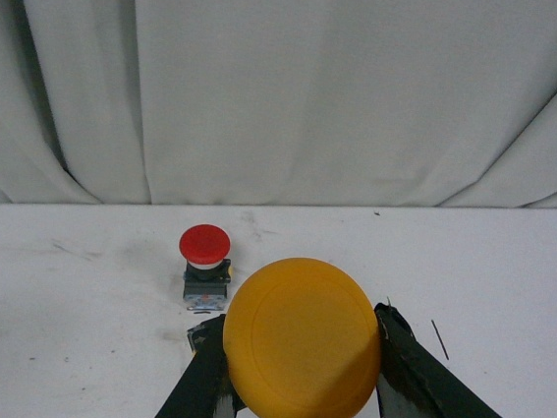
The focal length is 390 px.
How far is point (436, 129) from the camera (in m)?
0.348
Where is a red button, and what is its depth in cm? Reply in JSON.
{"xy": [204, 259], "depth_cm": 29.0}
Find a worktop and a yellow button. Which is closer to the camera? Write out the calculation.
Worktop: at (57, 317), depth ≈ 32.7 cm
Yellow button: at (304, 343), depth ≈ 8.4 cm
Depths: 8.4 < 32.7
Closer to the camera: yellow button
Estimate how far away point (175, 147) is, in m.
0.346
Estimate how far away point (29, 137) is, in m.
0.318
